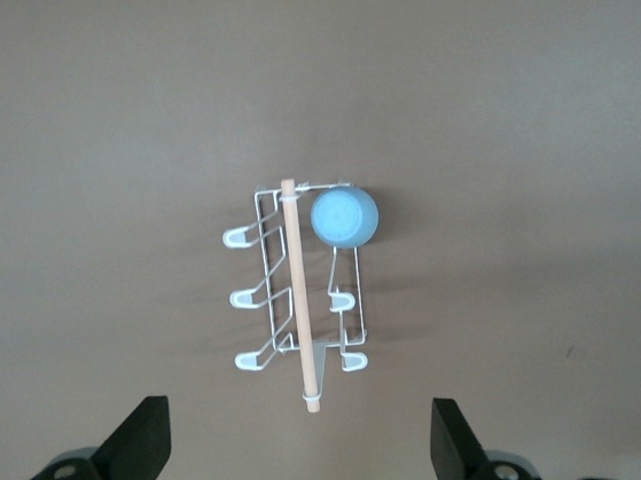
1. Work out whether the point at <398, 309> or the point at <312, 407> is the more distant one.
From the camera's viewpoint, the farther of the point at <398, 309> and the point at <312, 407> is the point at <398, 309>.
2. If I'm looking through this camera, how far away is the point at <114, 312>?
Measured from the camera, the point at <114, 312> is 25.8in away.
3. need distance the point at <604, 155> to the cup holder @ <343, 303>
The actual distance between the point at <604, 155> and the cup holder @ <343, 303> is close to 16.3in.
